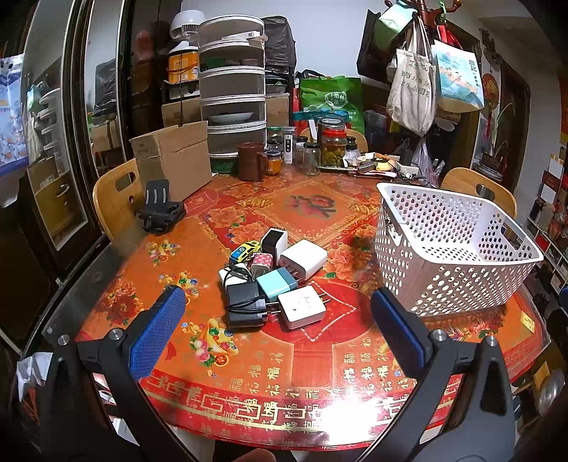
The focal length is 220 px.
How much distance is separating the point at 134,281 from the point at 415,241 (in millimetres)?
457

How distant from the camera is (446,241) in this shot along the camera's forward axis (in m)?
0.40

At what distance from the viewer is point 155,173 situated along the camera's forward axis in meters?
0.53

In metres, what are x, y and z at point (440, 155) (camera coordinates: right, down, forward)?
(0.977, -0.417, 1.005)

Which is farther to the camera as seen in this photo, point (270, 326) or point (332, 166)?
point (332, 166)

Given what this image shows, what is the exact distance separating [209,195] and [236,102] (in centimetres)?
37.4

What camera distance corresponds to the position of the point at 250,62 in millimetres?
659

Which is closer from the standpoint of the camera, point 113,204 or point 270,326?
point 270,326

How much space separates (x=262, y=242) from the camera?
366mm

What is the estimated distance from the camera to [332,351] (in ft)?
0.81

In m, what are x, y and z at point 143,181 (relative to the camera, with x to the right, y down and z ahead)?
(-0.404, -0.129, 0.556)

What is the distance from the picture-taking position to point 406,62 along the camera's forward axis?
2.360ft

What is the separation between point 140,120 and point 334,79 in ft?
4.26

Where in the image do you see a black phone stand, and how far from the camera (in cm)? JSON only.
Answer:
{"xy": [160, 210], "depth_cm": 47.1}

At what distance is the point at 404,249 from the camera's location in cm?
24.5

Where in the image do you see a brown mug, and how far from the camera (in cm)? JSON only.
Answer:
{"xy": [251, 162], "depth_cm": 71.5}

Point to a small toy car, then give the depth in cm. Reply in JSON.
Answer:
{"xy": [244, 251], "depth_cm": 38.1}

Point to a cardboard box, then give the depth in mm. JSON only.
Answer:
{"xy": [174, 156], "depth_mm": 546}

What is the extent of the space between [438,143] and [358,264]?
116.0 centimetres

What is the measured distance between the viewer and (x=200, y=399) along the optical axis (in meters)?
0.18

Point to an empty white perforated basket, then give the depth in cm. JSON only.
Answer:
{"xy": [447, 249], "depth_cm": 38.3}

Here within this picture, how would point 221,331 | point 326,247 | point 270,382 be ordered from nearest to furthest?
point 270,382 < point 221,331 < point 326,247
